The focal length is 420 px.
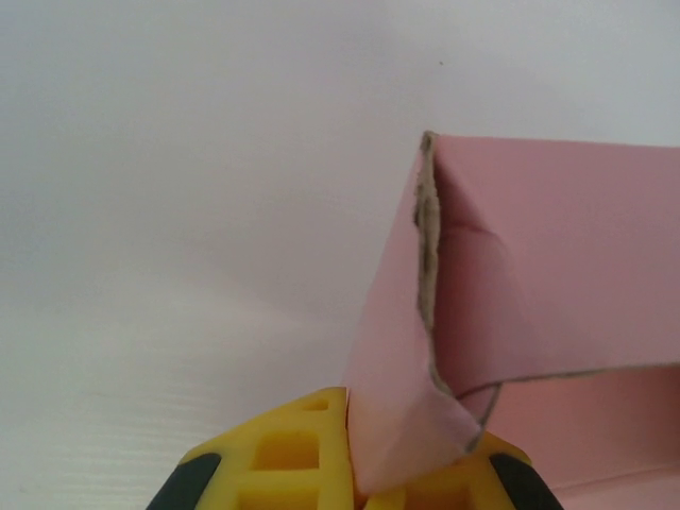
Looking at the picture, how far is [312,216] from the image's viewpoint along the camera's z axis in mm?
217

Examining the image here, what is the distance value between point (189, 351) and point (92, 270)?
0.053m

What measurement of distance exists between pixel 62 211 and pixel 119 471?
10.9 centimetres

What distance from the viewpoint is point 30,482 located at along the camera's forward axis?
15.6 centimetres

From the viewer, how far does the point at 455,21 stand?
281mm

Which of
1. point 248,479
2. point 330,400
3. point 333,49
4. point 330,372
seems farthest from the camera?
point 333,49

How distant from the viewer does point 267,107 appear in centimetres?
21.7

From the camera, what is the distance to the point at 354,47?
0.245 m

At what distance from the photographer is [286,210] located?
21.2 centimetres

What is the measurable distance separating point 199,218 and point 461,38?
8.46 inches

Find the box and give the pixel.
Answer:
(563, 267)

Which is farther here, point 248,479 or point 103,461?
point 103,461

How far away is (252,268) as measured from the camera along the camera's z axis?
20.1cm

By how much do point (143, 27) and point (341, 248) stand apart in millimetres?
145

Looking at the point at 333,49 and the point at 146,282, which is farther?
the point at 333,49

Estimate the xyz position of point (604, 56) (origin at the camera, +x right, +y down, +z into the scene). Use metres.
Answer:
(0.220, -0.163, 0.339)

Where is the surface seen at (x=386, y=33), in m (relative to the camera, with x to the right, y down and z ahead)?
(0.030, -0.137, 0.256)

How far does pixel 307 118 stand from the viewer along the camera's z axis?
22.6cm
